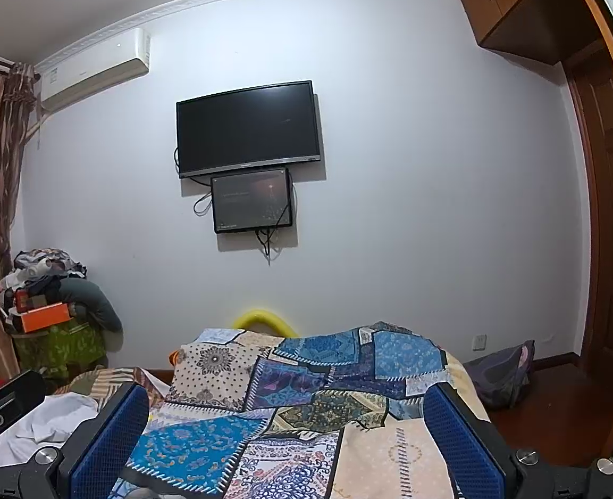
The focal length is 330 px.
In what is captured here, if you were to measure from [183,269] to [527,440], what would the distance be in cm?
196.3

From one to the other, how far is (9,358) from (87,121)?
1.543 meters

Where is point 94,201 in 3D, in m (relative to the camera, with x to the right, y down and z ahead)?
(-1.271, -0.334, 1.691)

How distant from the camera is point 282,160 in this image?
157.6 centimetres

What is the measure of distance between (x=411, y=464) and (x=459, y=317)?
1.457 m

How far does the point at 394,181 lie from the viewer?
1.632m

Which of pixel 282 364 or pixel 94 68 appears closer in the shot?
pixel 282 364

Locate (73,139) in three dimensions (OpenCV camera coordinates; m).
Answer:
(-1.488, -0.787, 1.679)

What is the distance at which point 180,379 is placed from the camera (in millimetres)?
786

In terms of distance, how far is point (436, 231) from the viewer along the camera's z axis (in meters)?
1.639

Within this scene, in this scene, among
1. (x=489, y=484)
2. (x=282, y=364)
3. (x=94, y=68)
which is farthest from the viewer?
(x=94, y=68)

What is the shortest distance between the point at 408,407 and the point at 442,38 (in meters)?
1.983

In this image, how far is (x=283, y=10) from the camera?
159.5 cm

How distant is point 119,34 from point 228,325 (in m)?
1.940

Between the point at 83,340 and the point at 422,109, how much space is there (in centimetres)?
226.3

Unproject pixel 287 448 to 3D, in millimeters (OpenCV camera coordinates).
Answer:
(-26, 319, 462)

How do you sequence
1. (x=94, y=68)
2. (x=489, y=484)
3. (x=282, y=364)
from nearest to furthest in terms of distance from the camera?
(x=489, y=484)
(x=282, y=364)
(x=94, y=68)

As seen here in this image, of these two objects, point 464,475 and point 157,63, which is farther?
point 157,63

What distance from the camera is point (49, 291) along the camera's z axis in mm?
1339

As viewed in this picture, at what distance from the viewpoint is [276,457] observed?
0.445 meters

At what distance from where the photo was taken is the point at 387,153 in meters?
1.626

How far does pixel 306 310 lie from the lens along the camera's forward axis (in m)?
1.689
